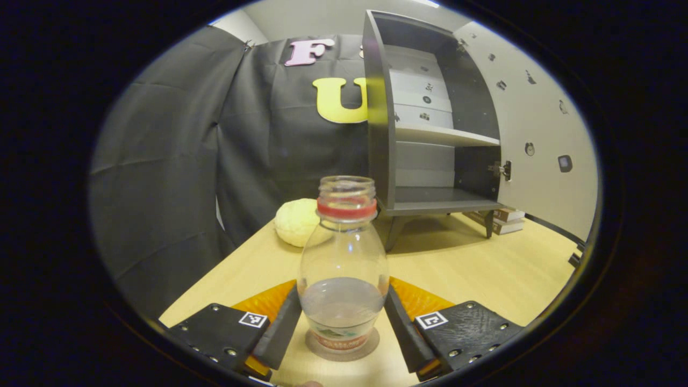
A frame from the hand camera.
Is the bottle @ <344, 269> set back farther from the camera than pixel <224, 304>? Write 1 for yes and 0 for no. 0
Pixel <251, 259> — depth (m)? roughly 0.376 metres
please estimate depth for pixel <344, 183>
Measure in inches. roughly 4.0 inches
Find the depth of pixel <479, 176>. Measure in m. roughly 0.456 metres
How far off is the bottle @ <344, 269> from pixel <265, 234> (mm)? roughly 525 millimetres
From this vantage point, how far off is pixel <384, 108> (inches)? roughly 13.4 inches
